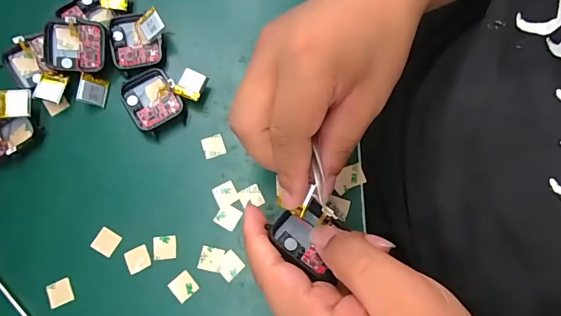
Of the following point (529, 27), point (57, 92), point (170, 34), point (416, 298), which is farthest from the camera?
point (170, 34)

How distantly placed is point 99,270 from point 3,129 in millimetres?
127

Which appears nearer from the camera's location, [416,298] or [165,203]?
[416,298]

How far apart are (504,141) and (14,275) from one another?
32.0 cm

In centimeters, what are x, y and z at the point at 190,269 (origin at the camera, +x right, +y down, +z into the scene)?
(-6.0, 7.4, 25.6)

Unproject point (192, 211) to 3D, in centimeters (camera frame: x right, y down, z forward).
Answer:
(-6.1, 3.7, 26.6)

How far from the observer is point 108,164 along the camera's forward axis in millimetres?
275

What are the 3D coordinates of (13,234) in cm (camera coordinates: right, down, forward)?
(-18.2, 5.2, 26.1)

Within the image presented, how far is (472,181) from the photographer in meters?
0.235

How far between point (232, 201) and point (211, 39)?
133 millimetres

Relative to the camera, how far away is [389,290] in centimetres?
17.3

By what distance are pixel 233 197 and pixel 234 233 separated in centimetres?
2.5

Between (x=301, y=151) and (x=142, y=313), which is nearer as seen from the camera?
(x=301, y=151)

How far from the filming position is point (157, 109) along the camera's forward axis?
277 millimetres

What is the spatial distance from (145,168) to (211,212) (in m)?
0.059

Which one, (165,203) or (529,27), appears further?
(165,203)

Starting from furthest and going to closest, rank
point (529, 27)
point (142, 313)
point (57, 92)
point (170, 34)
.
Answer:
point (170, 34) → point (57, 92) → point (142, 313) → point (529, 27)

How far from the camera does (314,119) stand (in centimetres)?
18.5

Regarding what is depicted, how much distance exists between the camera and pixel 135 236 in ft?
0.859

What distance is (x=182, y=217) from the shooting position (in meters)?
0.265

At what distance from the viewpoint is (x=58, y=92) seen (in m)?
0.277

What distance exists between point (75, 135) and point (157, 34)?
96mm

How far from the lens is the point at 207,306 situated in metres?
0.250
